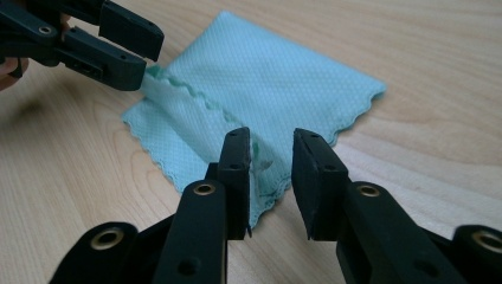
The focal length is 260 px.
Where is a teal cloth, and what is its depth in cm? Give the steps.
Pixel: (246, 79)
Opposite edges: (171, 178), (300, 46)
Apparent size = sqrt((300 - 171)^2 + (178 - 46)^2) = 185 px
True size ≈ 11.8 cm
Depth = focal length * true size / apparent size = 260 * 11.8 / 185 = 16.6 cm
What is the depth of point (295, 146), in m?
0.096
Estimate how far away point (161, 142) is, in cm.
16.7
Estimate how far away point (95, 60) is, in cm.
13.7
